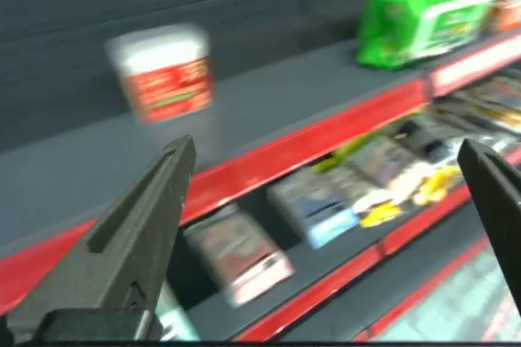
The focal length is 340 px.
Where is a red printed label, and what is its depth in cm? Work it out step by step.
Position in the image: (170, 89)
Endpoints: (134, 101), (210, 82)
Size in the image = sqrt((210 - 134)^2 + (101 - 82)^2) = 78 px
Actual size: about 8.7 cm
Distance = focal length * actual size / size in the image = 340 * 8.7 / 78 = 37.9 cm
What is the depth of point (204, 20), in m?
0.578
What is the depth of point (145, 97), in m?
0.379
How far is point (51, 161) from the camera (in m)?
0.374
